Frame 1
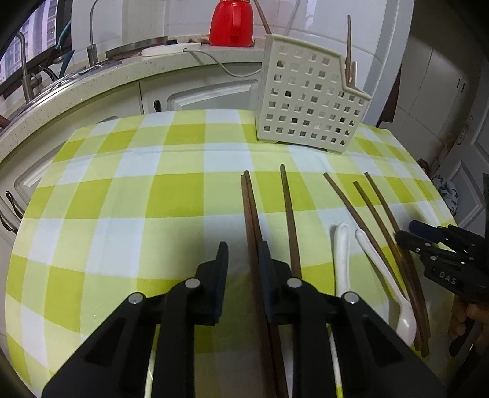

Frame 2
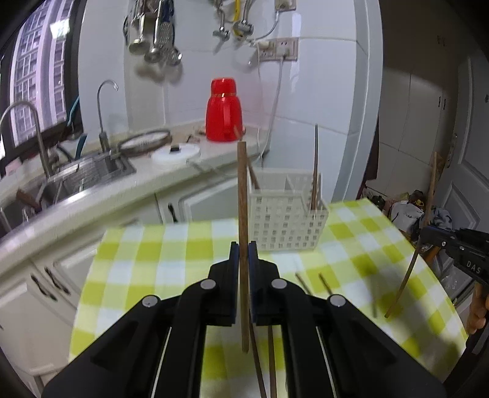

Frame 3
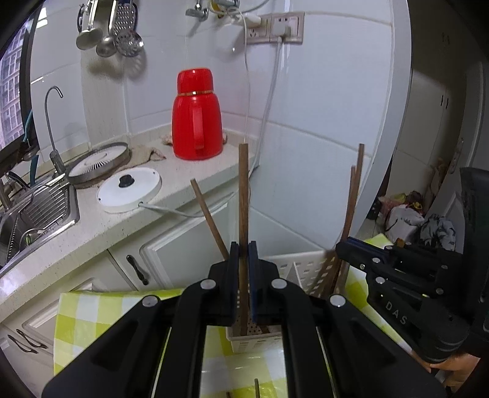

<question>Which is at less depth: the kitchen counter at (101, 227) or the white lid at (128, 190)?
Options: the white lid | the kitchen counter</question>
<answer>the kitchen counter</answer>
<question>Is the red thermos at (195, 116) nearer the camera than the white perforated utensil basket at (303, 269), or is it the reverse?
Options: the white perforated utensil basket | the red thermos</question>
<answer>the white perforated utensil basket</answer>
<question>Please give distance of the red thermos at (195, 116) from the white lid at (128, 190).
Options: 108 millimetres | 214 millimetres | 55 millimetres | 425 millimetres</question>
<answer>214 millimetres</answer>
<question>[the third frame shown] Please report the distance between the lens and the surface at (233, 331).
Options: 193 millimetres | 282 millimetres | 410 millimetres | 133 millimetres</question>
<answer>133 millimetres</answer>
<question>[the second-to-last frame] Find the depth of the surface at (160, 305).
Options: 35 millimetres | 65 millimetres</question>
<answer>65 millimetres</answer>
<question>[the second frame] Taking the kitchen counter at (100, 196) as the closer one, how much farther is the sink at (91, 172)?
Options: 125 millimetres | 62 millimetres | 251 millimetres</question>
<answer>125 millimetres</answer>
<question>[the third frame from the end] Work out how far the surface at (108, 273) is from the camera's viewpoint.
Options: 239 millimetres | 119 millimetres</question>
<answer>119 millimetres</answer>
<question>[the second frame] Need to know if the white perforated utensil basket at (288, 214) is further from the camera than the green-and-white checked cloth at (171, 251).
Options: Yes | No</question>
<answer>No</answer>
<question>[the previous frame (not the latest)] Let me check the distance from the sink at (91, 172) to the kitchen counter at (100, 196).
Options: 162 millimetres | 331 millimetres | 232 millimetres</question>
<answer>232 millimetres</answer>
